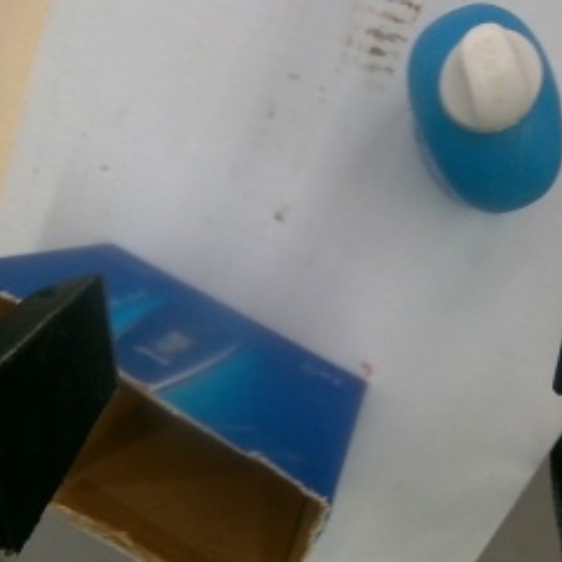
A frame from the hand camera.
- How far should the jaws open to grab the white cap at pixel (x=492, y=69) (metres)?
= 0.031
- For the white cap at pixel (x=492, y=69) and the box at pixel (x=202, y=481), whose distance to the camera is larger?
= box
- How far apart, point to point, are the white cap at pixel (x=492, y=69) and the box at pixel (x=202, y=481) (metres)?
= 0.309
